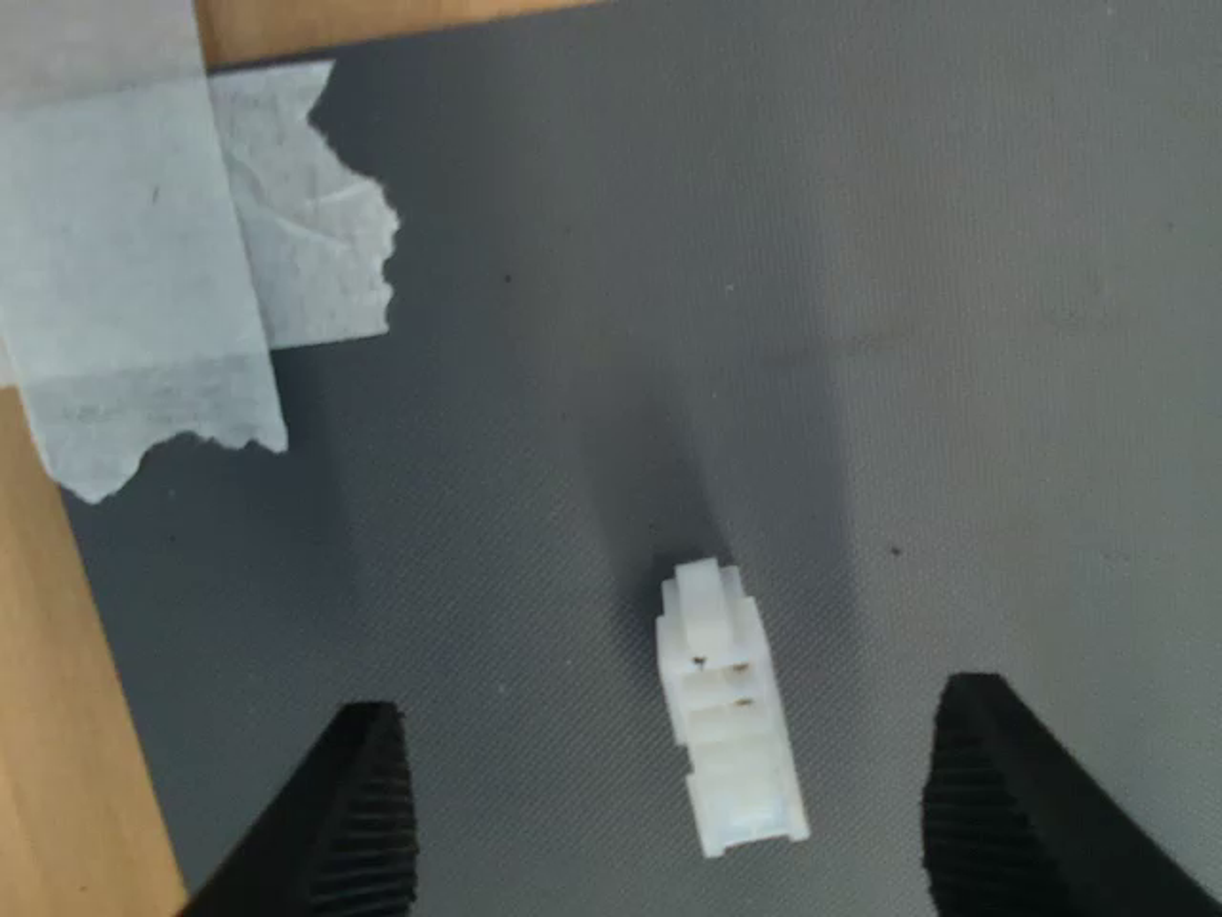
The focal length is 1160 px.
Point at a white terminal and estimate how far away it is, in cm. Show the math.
Pixel: (726, 726)
Edges: (692, 562), (755, 842)
Span in the image = √((755 - 692)² + (842 - 562)²) = 287 px
Actual span ≈ 3.2 cm
Depth = focal length × actual span / span in the image = 1160 × 3.2 / 287 = 12.9 cm
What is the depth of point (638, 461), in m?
0.14
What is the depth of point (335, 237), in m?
0.13
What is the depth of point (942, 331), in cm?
13.6
